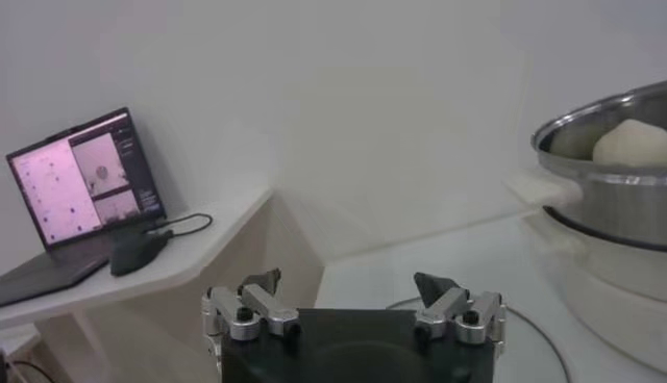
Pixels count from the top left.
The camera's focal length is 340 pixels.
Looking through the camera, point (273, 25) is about 0.662 metres away.
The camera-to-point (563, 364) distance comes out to 0.364 metres.
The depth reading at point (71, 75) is 0.756 metres.
